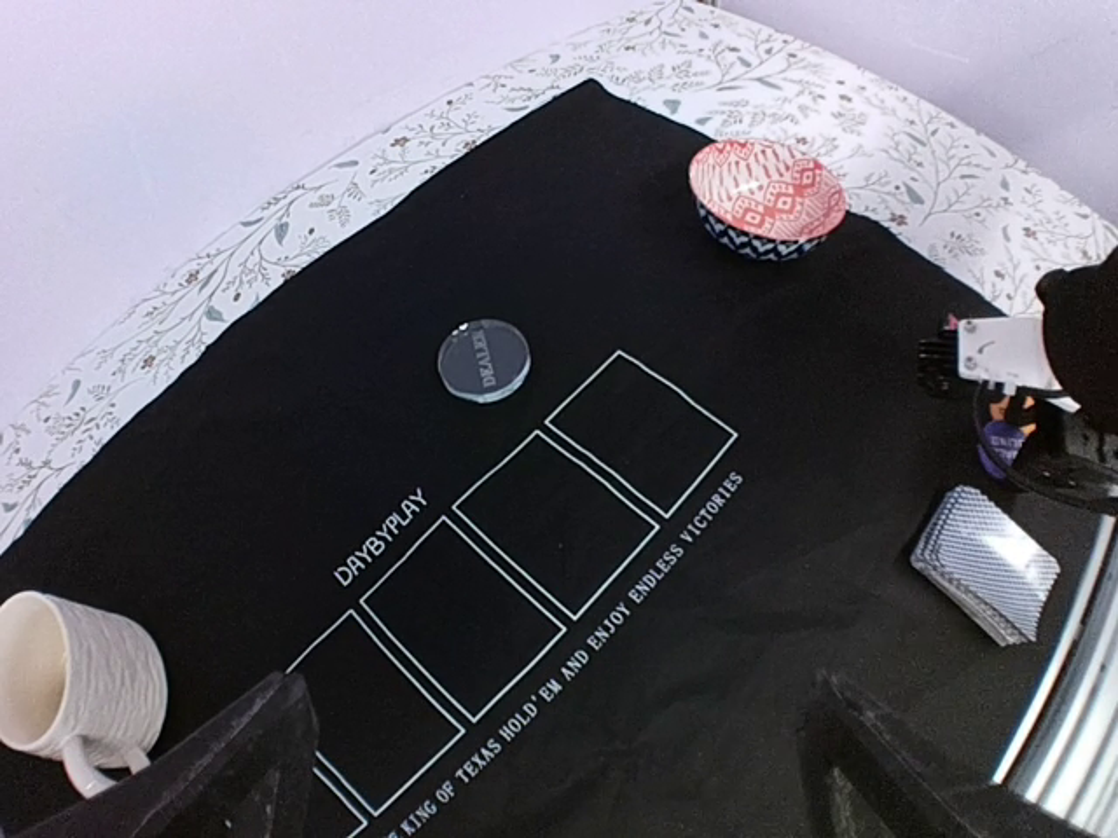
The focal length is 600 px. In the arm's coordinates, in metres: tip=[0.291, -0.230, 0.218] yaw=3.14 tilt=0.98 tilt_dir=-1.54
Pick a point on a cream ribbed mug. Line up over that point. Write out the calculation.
Cream ribbed mug: pixel (82, 680)
Spot straight below the gripper: (574, 724)
Offset right in the image ≈ -0.251 m
Offset up in the image ≈ -0.011 m (as if seen from straight overhead; perspective puts the point's pixel above the landing spot)
Image right, in the arm's axes = (cos(yaw), sin(yaw)) = (cos(3.14), sin(3.14)) = (-1.000, 0.002)
Image up, in the arm's axes = (-sin(yaw), cos(yaw)) = (-0.002, -1.000)
Move = offset right × image right + offset up × image up = -0.251 × (-1.000, 0.002) + (-0.011) × (-0.002, -1.000) = (0.251, 0.010) m
Goal = tip + move = (0.291, -0.230) + (0.251, 0.010) = (0.542, -0.220) m
Distance to move = √(0.251² + 0.010²) = 0.251 m
Lined up before the move (within 0.02 m)? 0.251 ≥ 0.02, so no
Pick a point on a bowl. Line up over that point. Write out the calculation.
Bowl: pixel (771, 201)
Spot straight below the gripper: (574, 724)
Offset right in the image ≈ 0.164 m
Offset up in the image ≈ 0.361 m
Image right, in the arm's axes = (cos(yaw), sin(yaw)) = (cos(3.14), sin(3.14)) = (-1.000, 0.002)
Image up, in the arm's axes = (-sin(yaw), cos(yaw)) = (-0.002, -1.000)
Move = offset right × image right + offset up × image up = 0.164 × (-1.000, 0.002) + 0.361 × (-0.002, -1.000) = (-0.165, -0.361) m
Goal = tip + move = (0.291, -0.230) + (-0.165, -0.361) = (0.126, -0.591) m
Distance to move = √((-0.165)² + (-0.361)²) = 0.397 m
Lined up before the move (within 0.02 m)? 0.397 ≥ 0.02, so no
